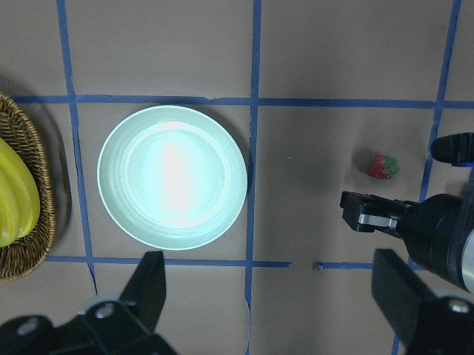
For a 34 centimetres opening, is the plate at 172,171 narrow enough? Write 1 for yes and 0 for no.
1
